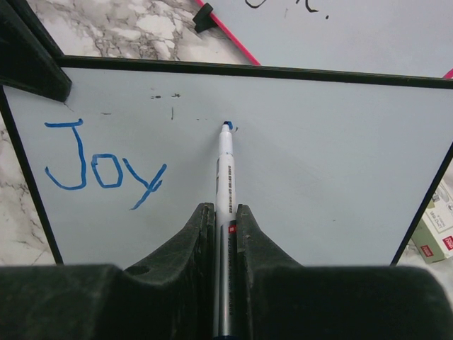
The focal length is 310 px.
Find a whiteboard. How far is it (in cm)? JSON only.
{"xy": [347, 137], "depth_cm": 20.4}
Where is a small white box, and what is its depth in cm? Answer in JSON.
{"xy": [445, 233], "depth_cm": 32.7}
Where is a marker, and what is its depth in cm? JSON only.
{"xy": [224, 258], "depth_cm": 11.8}
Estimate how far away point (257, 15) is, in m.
0.387
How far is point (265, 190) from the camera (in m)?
0.224
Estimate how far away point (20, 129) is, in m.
0.186
